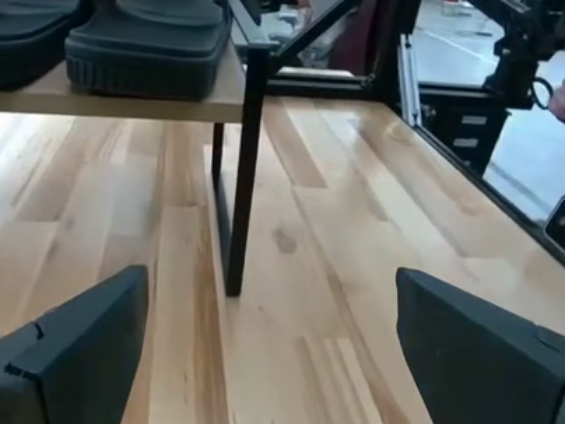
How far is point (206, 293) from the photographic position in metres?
0.34

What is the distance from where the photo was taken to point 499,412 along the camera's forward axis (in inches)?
2.90

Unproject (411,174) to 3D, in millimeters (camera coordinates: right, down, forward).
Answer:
(155, -46, 568)

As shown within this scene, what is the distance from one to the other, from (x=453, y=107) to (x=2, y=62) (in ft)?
2.59

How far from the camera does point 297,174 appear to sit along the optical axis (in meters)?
0.53

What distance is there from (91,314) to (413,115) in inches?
28.39

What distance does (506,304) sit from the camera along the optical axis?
383 mm

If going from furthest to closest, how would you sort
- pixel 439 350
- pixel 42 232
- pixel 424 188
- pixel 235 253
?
pixel 424 188 → pixel 42 232 → pixel 235 253 → pixel 439 350

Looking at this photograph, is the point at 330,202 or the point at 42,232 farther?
the point at 330,202

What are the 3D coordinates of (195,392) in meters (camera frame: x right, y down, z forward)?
(-0.052, 0.107, 0.264)

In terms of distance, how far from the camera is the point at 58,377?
60 millimetres

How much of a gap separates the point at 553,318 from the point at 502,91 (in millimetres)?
615

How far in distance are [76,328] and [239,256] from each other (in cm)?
24.9

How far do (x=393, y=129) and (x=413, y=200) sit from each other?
0.733ft

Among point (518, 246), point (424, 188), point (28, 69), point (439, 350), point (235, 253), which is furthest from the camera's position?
point (424, 188)

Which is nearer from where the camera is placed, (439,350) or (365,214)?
(439,350)

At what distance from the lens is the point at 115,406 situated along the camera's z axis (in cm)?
8.3

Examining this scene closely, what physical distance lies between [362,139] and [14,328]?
1.643ft

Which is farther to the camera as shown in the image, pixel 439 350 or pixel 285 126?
pixel 285 126

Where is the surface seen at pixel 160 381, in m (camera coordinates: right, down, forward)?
(-0.074, 0.101, 0.265)

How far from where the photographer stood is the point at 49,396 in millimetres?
58

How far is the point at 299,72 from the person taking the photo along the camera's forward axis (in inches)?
32.88

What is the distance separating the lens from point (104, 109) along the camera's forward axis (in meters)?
0.23
